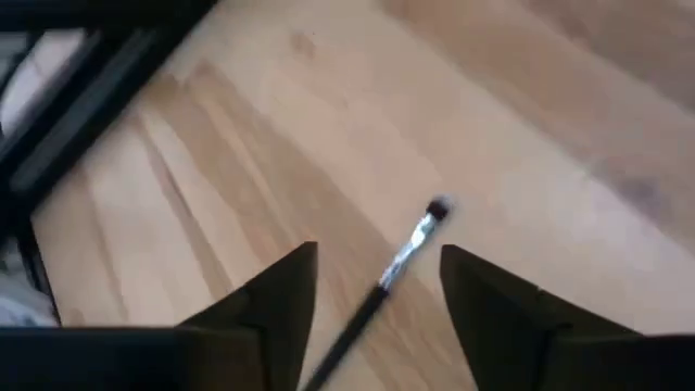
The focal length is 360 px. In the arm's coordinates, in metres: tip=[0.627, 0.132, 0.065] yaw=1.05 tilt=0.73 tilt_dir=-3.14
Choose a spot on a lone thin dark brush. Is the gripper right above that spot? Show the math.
Lone thin dark brush: pixel (404, 256)
Where the gripper would land: (427, 268)
Offset right in the picture ≈ -0.010 m
Offset up in the picture ≈ 0.006 m
Picture right, in the arm's axes = (cos(yaw), sin(yaw)) = (cos(1.05), sin(1.05)) = (0.498, 0.867)
Picture up, in the arm's axes = (-sin(yaw), cos(yaw)) = (-0.867, 0.498)
Move = offset right × picture right + offset up × picture up = -0.010 × (0.498, 0.867) + 0.006 × (-0.867, 0.498) = (-0.010, -0.006) m
Goal = tip + move = (0.627, 0.132) + (-0.010, -0.006) = (0.617, 0.126) m
Length of the move = √((-0.010)² + (-0.006)²) = 0.012 m
Lined up (within 0.02 m)? 0.012 < 0.02, so yes
